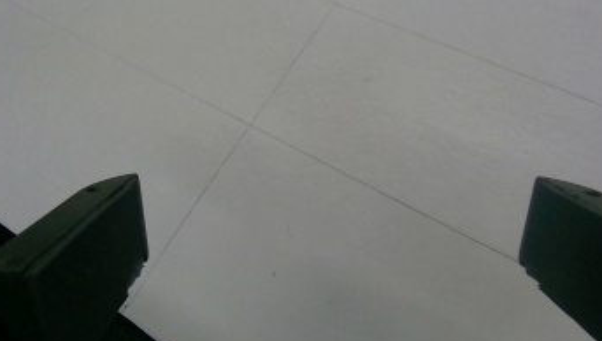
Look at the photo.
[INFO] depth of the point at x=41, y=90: 22.3 centimetres
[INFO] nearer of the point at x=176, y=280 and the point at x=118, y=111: the point at x=176, y=280
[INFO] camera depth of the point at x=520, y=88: 19.6 centimetres
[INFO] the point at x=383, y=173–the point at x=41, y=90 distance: 20.4 centimetres
